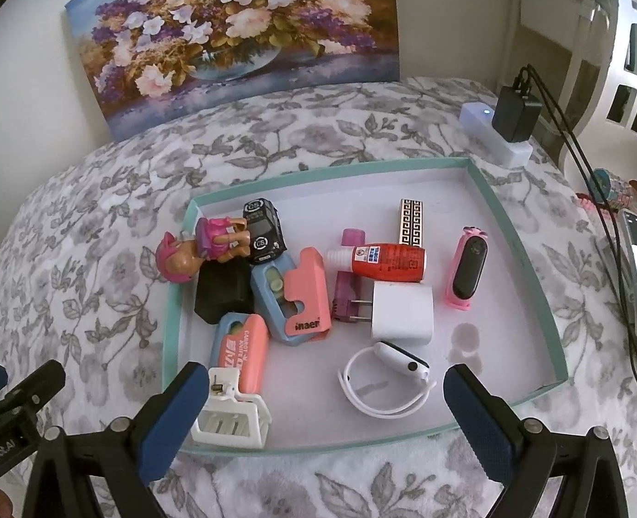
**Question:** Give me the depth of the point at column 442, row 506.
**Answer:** 12.4 centimeters.

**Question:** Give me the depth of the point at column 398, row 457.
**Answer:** 15.1 centimeters.

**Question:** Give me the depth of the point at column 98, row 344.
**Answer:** 22.4 centimeters.

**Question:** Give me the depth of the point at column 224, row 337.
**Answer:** 19.1 centimeters.

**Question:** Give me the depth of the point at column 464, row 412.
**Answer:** 7.9 centimeters.

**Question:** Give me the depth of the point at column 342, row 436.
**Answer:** 16.4 centimeters.

